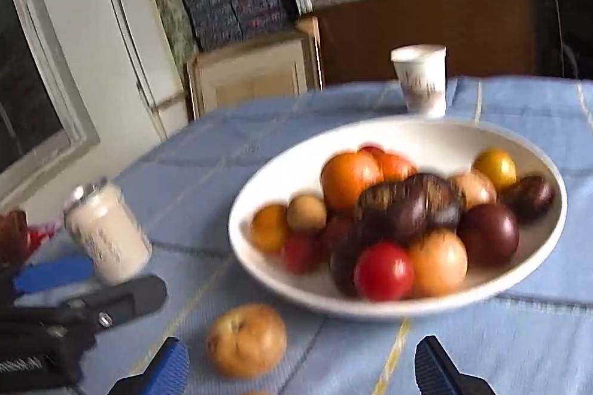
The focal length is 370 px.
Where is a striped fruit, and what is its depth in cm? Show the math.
Position in the image: (245, 339)
Edge pixels: (209, 357), (285, 326)
Size in pixels = sqrt((285 - 209)^2 + (357 - 326)^2) = 82 px
Actual size: about 4.6 cm
Distance from the camera = focal length * actual size / size in pixels = 370 * 4.6 / 82 = 20.8 cm
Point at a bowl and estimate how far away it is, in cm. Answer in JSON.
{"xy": [529, 257], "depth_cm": 17.4}
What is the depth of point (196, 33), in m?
1.514
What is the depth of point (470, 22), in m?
0.954
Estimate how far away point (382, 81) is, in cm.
121.7
